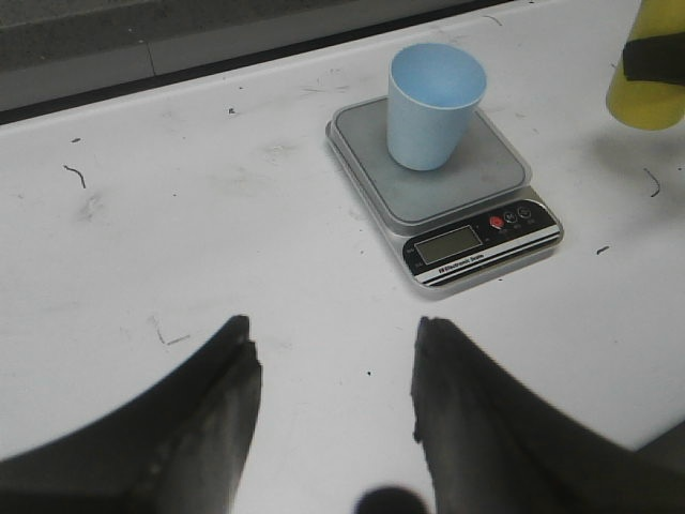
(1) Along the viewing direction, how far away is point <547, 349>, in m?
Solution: About 0.406 m.
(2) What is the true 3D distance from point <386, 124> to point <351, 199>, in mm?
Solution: About 76 mm.
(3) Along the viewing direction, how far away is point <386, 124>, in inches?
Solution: About 18.9 in.
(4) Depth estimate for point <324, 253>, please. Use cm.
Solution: About 44.3 cm.
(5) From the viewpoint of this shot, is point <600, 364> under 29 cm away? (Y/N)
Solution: N.
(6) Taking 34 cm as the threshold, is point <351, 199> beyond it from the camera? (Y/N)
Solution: Y.
